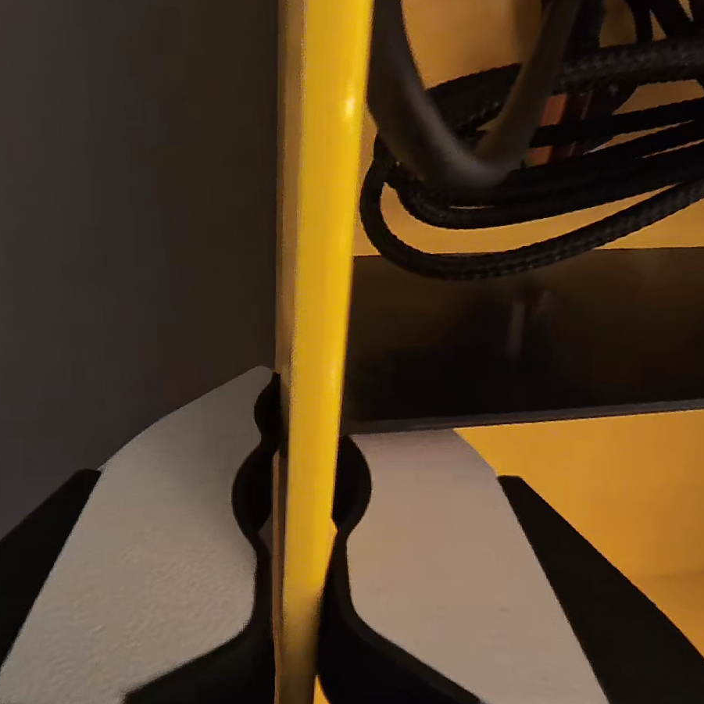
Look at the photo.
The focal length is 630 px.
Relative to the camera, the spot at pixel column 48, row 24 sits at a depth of 13 cm.
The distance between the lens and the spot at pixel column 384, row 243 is 14 cm.
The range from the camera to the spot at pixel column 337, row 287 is 7 cm.
